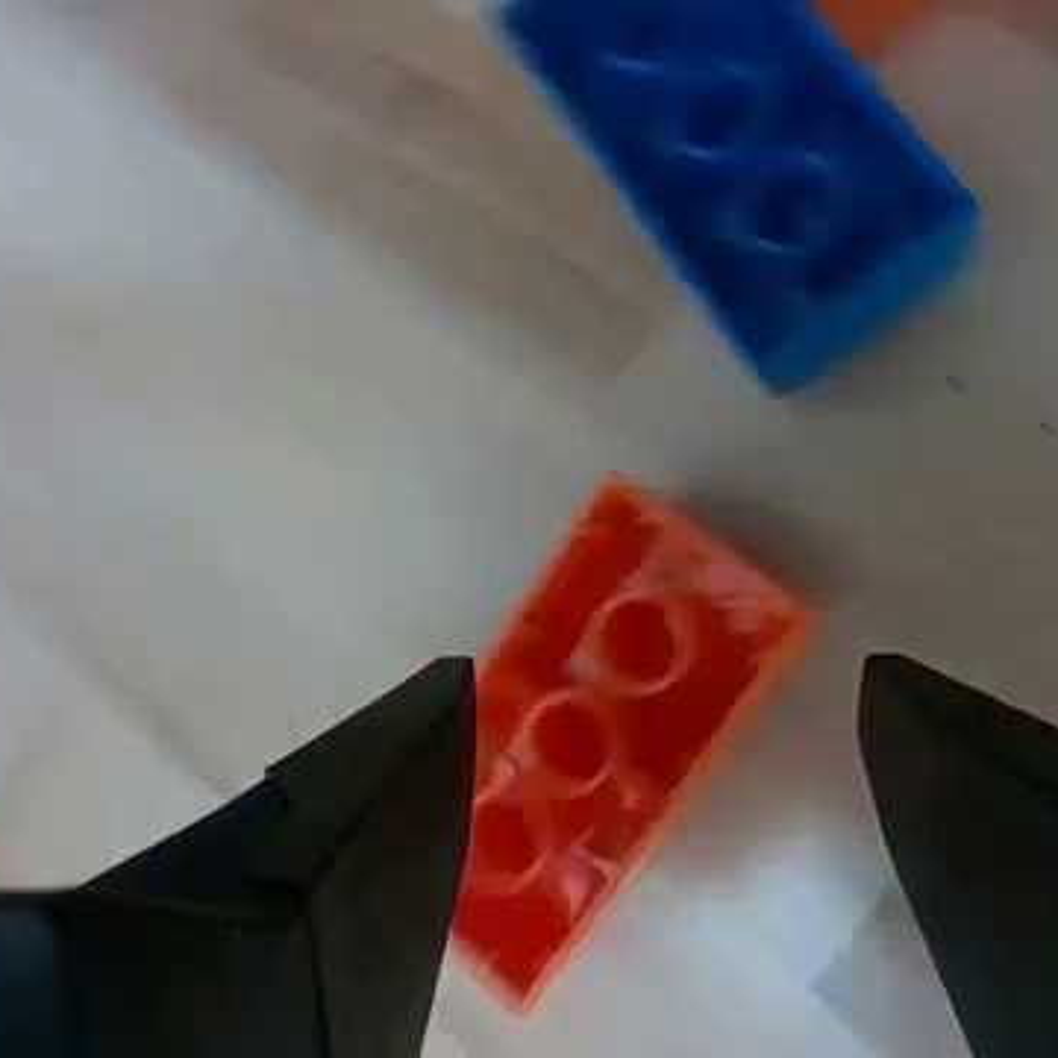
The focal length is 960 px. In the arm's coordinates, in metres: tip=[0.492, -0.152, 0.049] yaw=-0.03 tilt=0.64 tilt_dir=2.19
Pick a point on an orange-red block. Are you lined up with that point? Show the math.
Orange-red block: at (601, 721)
Going straight down, the gripper lands at: (678, 705)
Error right in the picture ≈ -0.009 m
Error up in the picture ≈ -0.001 m
Picture right, in the arm's axes = (cos(yaw), sin(yaw)) = (cos(-0.03), sin(-0.03)) = (1.000, -0.030)
Picture up, in the arm's axes = (-sin(yaw), cos(yaw)) = (0.030, 1.000)
Move = error right * picture right + error up * picture up = -0.009 * (1.000, -0.030) + (-0.001) * (0.030, 1.000) = (-0.009, -0.001) m
Goal = tip + move = (0.492, -0.152) + (-0.009, -0.001) = (0.483, -0.153) m
Distance to move = sqrt((-0.009)^2 + (-0.001)^2) = 0.009 m
Lined up (within 0.02 m)? 0.009 < 0.02, so yes
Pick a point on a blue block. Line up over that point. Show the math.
Blue block: at (762, 148)
Going straight down, the gripper lands at: (678, 705)
Error right in the picture ≈ 0.013 m
Error up in the picture ≈ 0.066 m
Picture right, in the arm's axes = (cos(yaw), sin(yaw)) = (cos(-0.03), sin(-0.03)) = (1.000, -0.030)
Picture up, in the arm's axes = (-sin(yaw), cos(yaw)) = (0.030, 1.000)
Move = error right * picture right + error up * picture up = 0.013 * (1.000, -0.030) + 0.066 * (0.030, 1.000) = (0.015, 0.066) m
Goal = tip + move = (0.492, -0.152) + (0.015, 0.066) = (0.507, -0.086) m
Distance to move = sqrt(0.015^2 + 0.066^2) = 0.068 m
Lined up already (within 0.02 m)? 0.068 >= 0.02, so no
